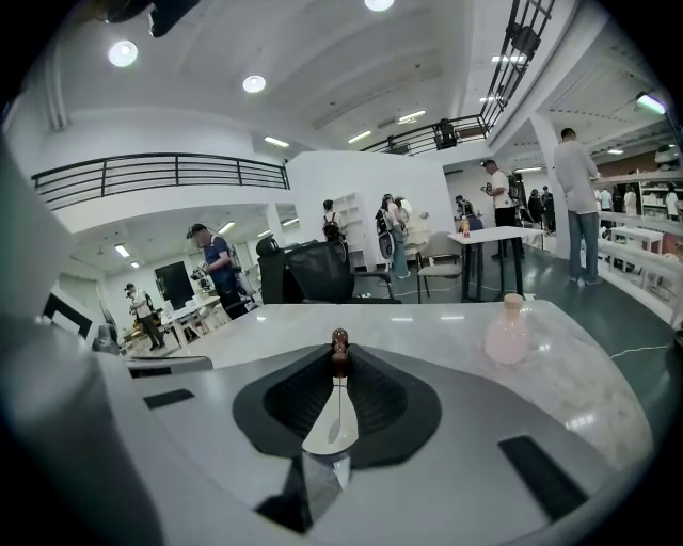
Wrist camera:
**If you measured straight from point (337,287) to point (369,218) with a ruler, what would you get? Answer in meters.**
around 2.70 m

**If I'm looking through this camera, how far away is point (337,287)? Answer in meters.**
around 1.19 m

**How much farther from the camera is point (465,222) than point (404,341)? Answer in meters.**
around 0.79 m

**How much more depth does point (310,205) have than point (369,218)? Answer in meters.**
around 0.71 m

